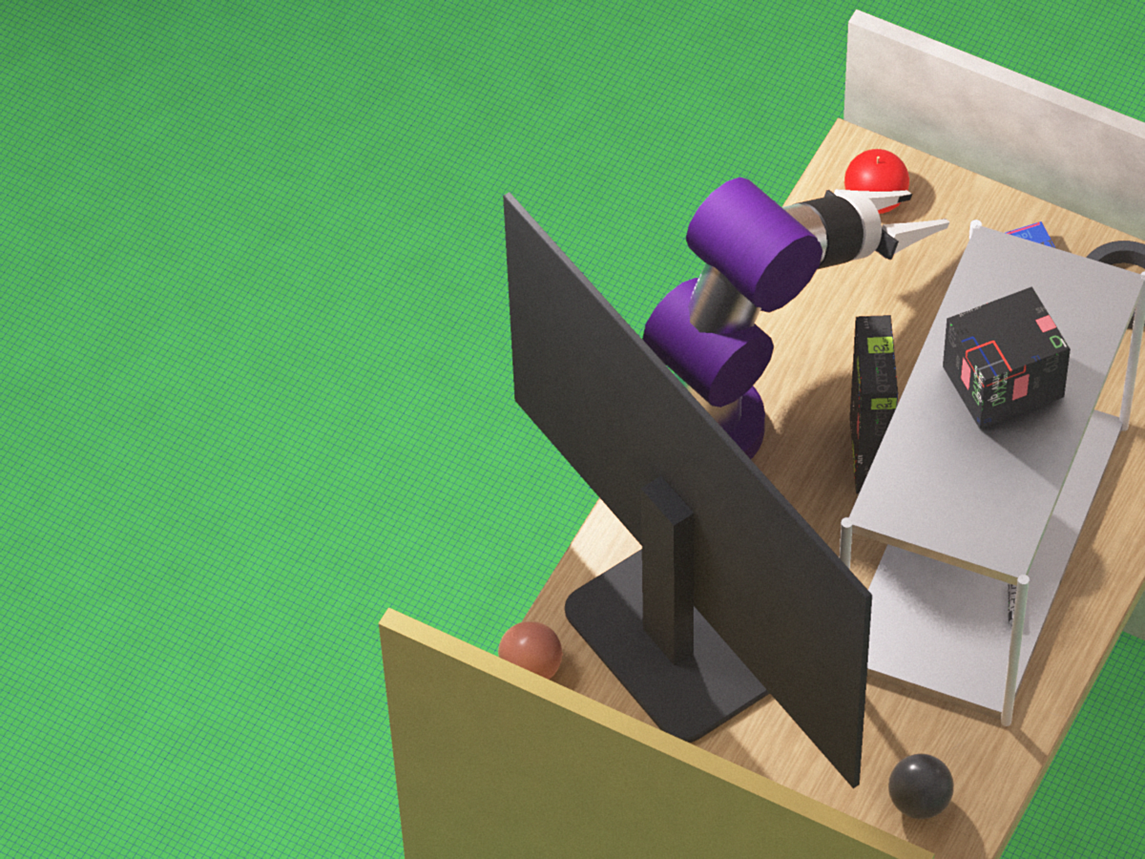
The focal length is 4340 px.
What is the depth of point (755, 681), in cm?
451.1
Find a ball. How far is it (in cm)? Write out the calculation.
Location: (921, 786)
Edges: (906, 815), (935, 757)
Size in pixels = sqrt((935 - 906)^2 + (815 - 757)^2) = 65 px
Actual size: about 6.6 cm
Depth = focal length * actual size / size in pixels = 4340 * 6.6 / 65 = 440.7 cm
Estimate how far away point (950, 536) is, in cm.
428.9
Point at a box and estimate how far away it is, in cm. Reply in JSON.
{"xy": [871, 390], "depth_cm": 449.4}
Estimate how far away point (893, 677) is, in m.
4.51
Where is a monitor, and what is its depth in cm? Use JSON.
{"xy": [697, 520], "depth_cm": 431.7}
